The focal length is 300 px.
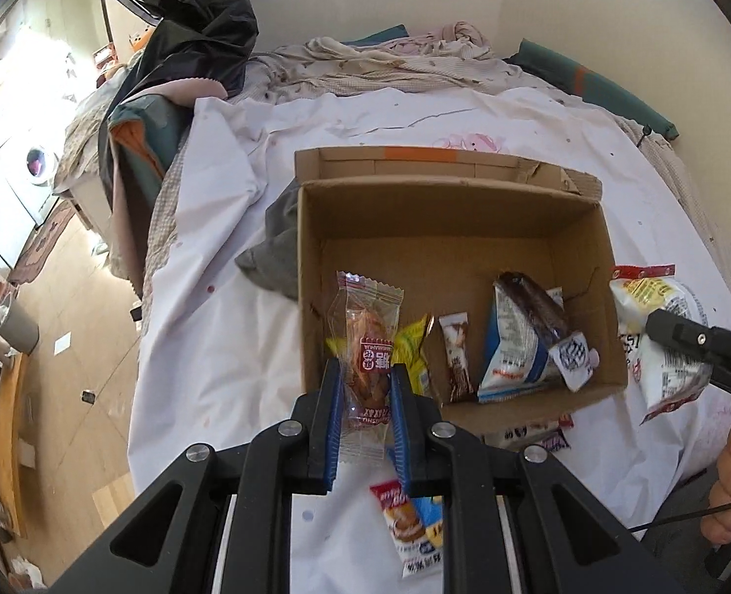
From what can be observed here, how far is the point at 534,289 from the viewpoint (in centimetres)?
26.5

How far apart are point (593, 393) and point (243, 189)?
1.634 ft

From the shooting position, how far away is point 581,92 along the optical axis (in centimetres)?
81.8

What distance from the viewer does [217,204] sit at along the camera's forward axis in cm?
37.8

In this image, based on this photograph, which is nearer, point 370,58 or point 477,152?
point 477,152

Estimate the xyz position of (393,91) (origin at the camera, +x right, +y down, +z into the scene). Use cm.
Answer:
(7.7, -55.7, 68.8)

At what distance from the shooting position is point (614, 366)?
0.696 feet

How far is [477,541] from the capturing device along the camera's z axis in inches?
1.62

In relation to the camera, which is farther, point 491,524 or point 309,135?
point 309,135

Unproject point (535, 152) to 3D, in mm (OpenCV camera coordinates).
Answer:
(347, -293, 498)

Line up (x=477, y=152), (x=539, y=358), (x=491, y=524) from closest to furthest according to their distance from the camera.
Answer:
(x=491, y=524)
(x=539, y=358)
(x=477, y=152)

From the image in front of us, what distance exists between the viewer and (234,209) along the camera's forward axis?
1.253ft

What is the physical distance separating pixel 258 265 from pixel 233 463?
0.269 meters

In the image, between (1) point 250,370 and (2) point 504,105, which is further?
(2) point 504,105

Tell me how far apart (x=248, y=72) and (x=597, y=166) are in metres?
1.052

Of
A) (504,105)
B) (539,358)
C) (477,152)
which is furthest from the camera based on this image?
(504,105)

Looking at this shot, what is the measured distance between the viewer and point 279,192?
43.5 cm

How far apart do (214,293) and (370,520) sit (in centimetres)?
29.3

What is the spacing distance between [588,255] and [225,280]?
1.353 ft

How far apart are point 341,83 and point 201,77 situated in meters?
0.410

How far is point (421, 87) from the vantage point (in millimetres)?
695

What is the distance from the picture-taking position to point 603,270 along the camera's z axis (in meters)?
0.228

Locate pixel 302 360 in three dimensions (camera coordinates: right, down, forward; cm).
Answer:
(-3.9, 3.9, 18.1)
